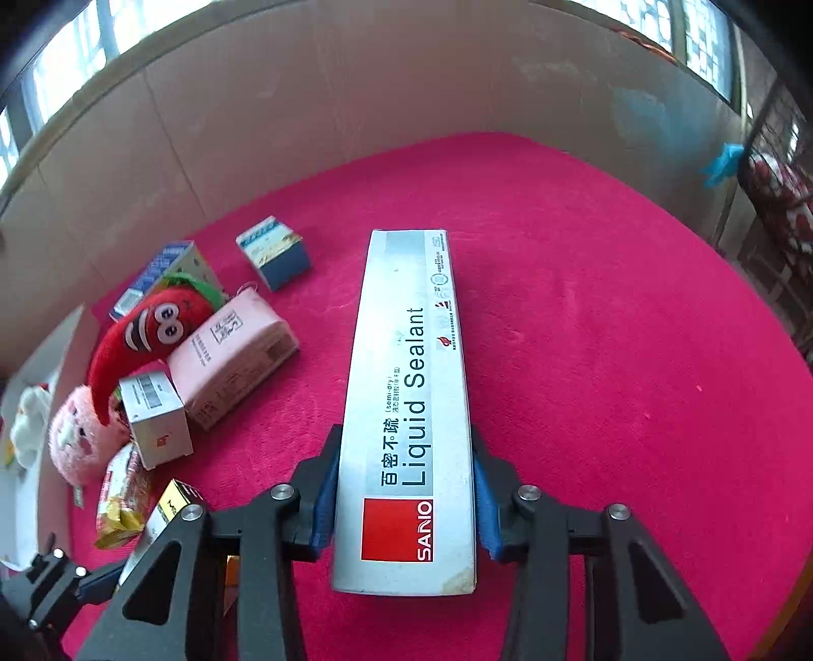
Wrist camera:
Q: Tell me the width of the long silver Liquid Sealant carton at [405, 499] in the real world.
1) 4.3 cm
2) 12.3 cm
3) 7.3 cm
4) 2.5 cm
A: 1) 4.3 cm
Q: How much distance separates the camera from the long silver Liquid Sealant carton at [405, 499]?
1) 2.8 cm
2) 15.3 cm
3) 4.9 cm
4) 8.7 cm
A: 4) 8.7 cm
